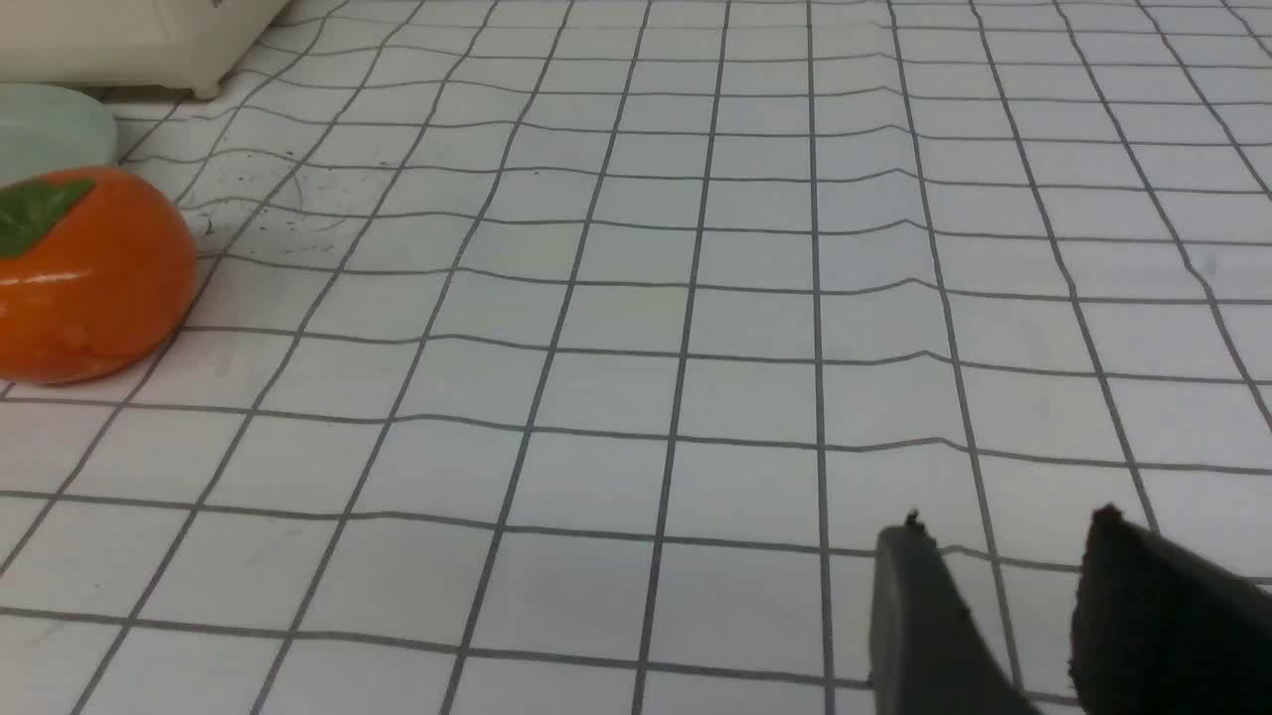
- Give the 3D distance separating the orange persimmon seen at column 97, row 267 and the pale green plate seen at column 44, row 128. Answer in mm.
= 217
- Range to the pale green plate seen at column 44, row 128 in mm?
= 450
